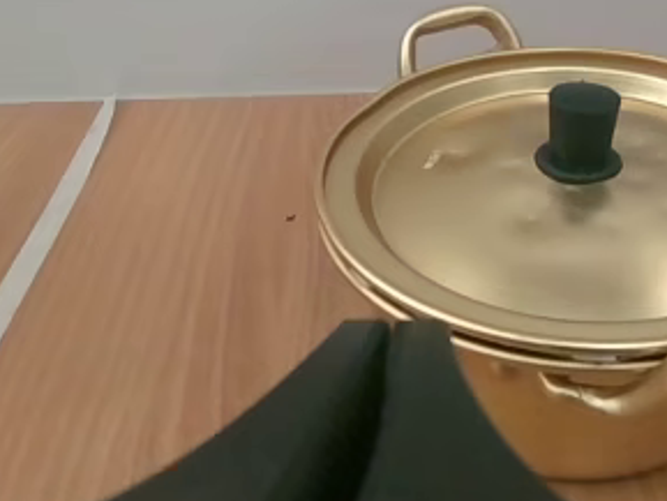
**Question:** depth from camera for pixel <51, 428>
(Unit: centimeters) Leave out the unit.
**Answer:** 32.0

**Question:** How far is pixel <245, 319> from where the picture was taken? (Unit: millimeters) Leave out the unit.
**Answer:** 354

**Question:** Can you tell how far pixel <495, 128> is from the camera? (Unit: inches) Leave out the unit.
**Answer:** 12.2

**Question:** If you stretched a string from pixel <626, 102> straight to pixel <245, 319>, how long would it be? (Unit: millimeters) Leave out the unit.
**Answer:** 165

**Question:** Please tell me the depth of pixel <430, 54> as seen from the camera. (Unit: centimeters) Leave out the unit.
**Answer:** 47.7

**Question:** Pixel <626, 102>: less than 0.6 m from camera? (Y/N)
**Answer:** Y

